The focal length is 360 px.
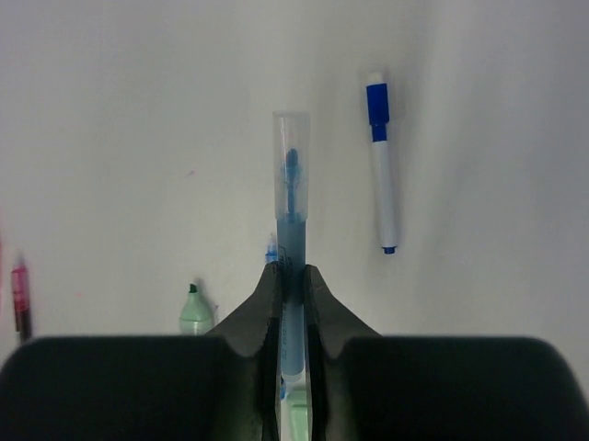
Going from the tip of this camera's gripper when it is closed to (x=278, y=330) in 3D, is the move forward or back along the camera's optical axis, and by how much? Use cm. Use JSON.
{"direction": "back", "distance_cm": 4.3}

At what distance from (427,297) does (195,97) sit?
204 millimetres

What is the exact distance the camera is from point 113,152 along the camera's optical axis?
0.259 m

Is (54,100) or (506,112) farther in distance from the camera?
(54,100)

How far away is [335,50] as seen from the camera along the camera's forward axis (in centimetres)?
22.0

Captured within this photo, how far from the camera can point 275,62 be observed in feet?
0.748

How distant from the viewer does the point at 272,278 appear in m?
0.121

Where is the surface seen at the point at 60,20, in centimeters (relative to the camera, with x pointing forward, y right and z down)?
(24.9, -16.6, -14.3)

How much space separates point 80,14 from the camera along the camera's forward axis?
246 mm

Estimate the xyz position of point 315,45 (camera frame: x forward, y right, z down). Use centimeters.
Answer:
(22.2, 1.0, -11.1)

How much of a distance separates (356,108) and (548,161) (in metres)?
0.117

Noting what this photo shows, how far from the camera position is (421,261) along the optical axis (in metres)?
0.233

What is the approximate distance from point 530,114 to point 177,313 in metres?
0.270

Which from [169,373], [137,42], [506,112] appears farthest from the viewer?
[137,42]

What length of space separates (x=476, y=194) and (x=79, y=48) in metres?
0.285

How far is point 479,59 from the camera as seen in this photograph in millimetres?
208

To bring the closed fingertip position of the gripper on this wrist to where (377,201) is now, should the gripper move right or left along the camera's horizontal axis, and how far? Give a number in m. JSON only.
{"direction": "right", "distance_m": 0.053}

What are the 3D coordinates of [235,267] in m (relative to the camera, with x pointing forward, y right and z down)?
(0.257, -0.045, 0.031)

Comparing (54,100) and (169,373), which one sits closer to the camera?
(169,373)

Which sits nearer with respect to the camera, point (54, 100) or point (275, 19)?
point (275, 19)

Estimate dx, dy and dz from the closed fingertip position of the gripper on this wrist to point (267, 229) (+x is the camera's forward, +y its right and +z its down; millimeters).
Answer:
(99, -19, -16)

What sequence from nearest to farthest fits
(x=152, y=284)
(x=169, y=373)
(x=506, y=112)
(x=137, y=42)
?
(x=169, y=373) < (x=506, y=112) < (x=137, y=42) < (x=152, y=284)

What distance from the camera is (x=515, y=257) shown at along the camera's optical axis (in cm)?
22.3

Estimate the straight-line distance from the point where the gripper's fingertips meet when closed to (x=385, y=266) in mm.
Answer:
107

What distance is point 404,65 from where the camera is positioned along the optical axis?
0.215 meters

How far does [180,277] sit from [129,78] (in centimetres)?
14.4

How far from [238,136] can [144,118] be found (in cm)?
7.0
